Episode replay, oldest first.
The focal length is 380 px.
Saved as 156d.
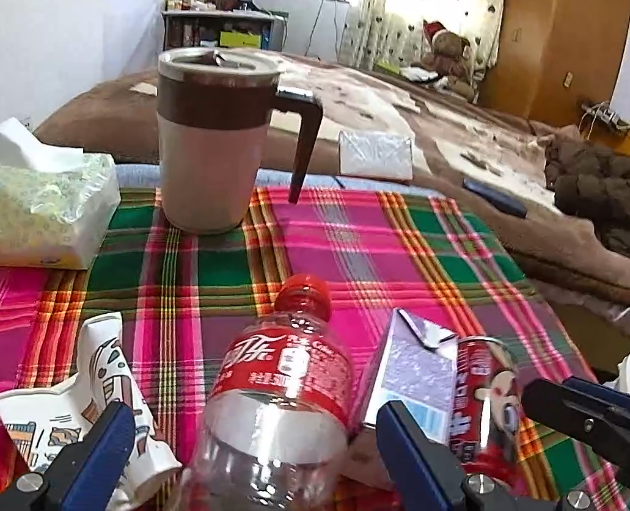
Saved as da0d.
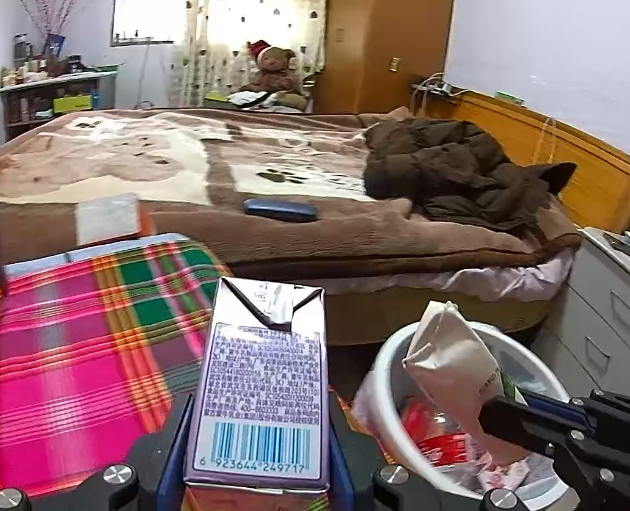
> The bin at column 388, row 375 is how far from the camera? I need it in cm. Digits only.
32.1
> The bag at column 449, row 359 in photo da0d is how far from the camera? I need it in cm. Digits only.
16.7
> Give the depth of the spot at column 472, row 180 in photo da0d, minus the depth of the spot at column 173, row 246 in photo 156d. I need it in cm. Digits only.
67.0
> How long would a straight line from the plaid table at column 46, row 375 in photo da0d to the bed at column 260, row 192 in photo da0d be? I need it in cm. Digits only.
66.8
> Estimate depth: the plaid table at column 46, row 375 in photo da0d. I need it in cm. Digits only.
24.0
